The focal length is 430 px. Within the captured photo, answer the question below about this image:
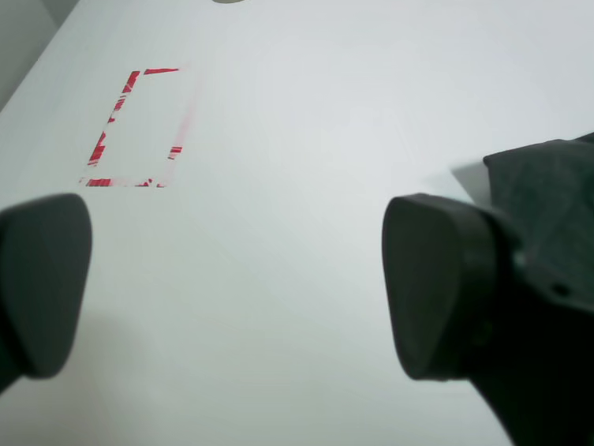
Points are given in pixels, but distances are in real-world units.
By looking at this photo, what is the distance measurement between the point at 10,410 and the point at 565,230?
0.33 meters

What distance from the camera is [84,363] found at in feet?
0.80

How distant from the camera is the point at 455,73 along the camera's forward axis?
348 mm

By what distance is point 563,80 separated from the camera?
0.32 metres

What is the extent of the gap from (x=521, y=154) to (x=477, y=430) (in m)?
0.15

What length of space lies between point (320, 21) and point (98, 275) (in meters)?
0.32

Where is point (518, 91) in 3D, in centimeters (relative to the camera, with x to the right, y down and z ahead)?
(15.3, -9.1, 32.3)

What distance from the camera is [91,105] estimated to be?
0.43 meters

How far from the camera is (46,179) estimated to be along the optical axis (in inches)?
14.37

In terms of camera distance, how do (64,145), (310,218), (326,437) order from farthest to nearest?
(64,145), (310,218), (326,437)

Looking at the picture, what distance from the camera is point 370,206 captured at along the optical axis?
0.28 m

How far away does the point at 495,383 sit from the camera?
0.08 meters

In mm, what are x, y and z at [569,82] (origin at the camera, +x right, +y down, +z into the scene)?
(184, -95, 320)

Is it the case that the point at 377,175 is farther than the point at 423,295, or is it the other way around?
the point at 377,175

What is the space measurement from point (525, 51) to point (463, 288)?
0.34 meters

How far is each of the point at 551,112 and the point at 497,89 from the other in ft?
0.13

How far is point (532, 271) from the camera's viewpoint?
7.2 centimetres

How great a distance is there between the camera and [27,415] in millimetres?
230

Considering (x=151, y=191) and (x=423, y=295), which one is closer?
(x=423, y=295)

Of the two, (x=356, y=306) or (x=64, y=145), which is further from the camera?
(x=64, y=145)

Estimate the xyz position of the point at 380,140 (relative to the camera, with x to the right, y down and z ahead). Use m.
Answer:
(0.058, -0.058, 0.319)

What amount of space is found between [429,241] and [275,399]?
0.16 meters

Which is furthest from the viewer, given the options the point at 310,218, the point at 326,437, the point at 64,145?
the point at 64,145
